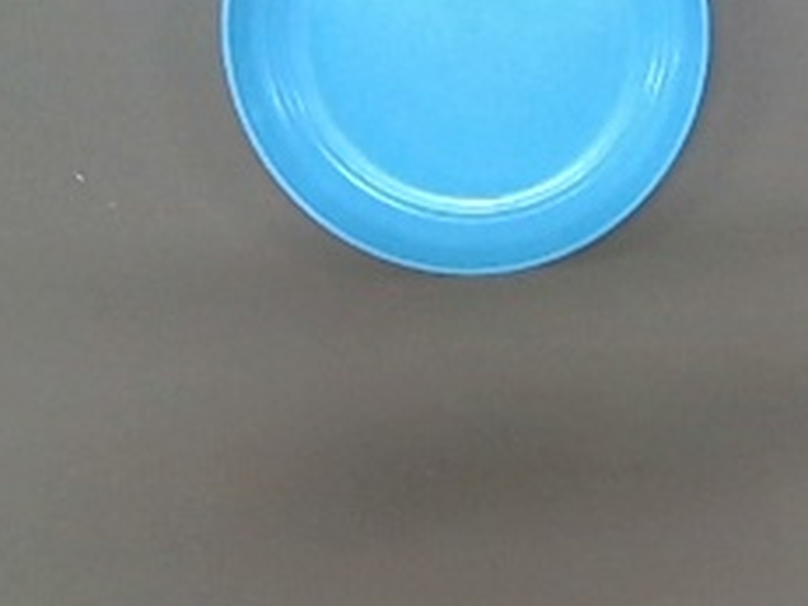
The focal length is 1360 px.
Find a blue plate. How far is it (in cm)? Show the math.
Position in the image: (466, 12)
Edge pixels: (225, 28), (708, 28)
Apparent span = 708 − 225 = 483 px
Actual span ≈ 19.7 cm
Depth = focal length × actual span / apparent span = 1360 × 19.7 / 483 = 55.5 cm
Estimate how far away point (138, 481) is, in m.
0.624
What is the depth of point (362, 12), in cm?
56.6
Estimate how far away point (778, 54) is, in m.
0.581
